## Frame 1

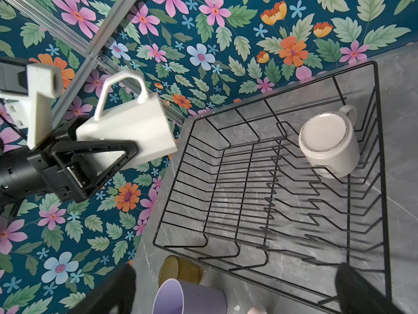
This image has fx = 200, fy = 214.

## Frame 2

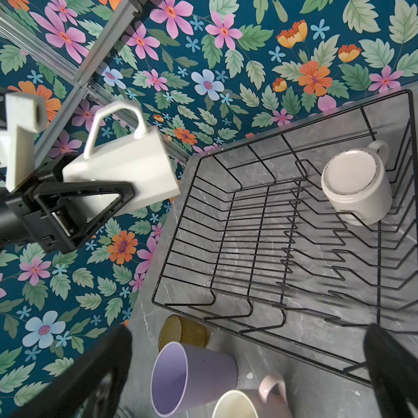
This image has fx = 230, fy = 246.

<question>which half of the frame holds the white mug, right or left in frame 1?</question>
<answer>Right</answer>
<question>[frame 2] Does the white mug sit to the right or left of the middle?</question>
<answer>Right</answer>
